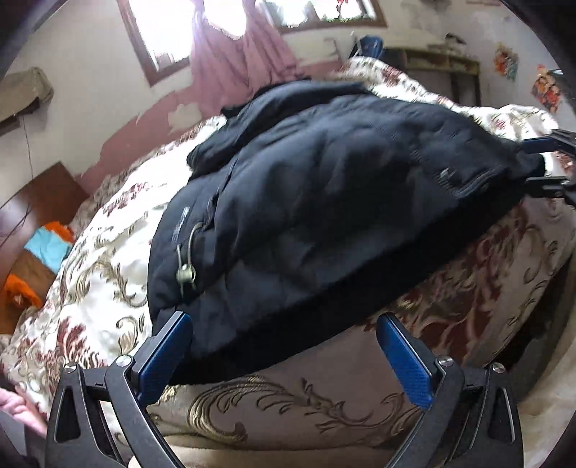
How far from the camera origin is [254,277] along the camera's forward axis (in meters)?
0.121

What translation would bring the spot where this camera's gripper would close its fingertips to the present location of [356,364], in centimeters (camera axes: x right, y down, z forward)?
(5.3, 4.9, 1.2)

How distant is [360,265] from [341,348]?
3.15 inches

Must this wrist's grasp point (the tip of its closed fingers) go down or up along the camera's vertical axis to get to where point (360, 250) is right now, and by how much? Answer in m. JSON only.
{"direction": "up", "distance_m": 0.035}

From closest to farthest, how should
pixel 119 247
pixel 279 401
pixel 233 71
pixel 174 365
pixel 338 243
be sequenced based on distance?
pixel 174 365 < pixel 338 243 < pixel 279 401 < pixel 119 247 < pixel 233 71

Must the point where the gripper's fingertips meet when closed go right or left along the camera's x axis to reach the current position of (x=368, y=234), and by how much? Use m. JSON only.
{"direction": "right", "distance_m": 0.045}

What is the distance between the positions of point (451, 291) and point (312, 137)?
0.157 metres

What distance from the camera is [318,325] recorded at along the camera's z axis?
121 mm

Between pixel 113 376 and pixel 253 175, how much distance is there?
0.447 feet

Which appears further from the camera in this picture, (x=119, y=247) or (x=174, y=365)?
(x=119, y=247)

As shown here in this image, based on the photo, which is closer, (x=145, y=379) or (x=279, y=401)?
(x=145, y=379)

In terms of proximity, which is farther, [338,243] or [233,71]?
[233,71]

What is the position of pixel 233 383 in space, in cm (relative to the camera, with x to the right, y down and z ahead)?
(-3.9, 10.1, 14.5)

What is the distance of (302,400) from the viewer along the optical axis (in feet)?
0.444

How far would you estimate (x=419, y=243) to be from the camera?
4.61 inches

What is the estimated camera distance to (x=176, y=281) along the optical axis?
13.8cm

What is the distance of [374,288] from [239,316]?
78 millimetres

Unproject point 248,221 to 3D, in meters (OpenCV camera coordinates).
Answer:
(-0.022, -0.018, 0.131)

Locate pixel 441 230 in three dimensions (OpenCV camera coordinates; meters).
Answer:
(0.101, -0.013, 0.116)

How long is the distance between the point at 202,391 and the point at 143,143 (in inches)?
61.52

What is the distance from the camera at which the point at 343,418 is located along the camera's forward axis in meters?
0.127

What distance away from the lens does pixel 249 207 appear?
0.439 feet

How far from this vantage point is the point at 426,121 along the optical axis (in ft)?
0.478

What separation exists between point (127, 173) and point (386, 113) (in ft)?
4.251

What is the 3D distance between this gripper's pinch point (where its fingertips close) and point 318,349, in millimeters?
51

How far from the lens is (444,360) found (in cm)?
6.2

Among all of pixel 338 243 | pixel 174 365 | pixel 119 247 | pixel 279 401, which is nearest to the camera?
pixel 174 365
